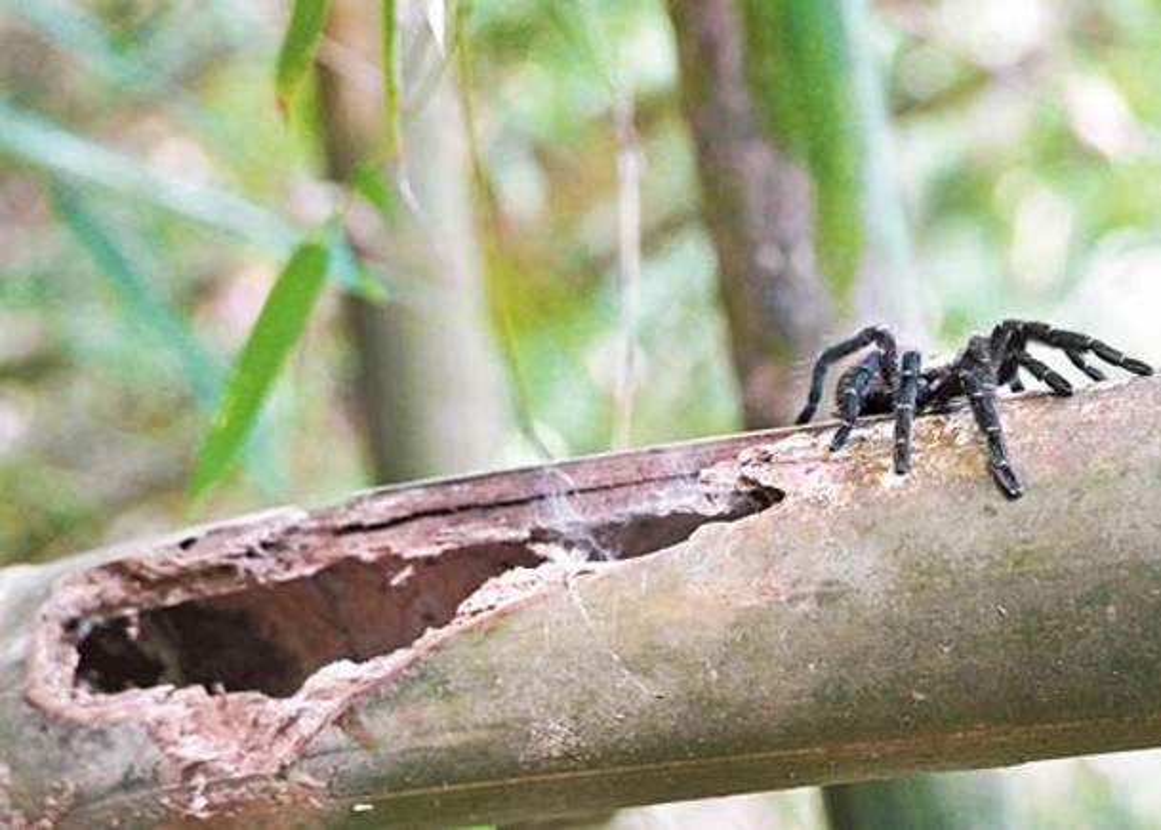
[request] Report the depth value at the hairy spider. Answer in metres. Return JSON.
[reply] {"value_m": 0.68}
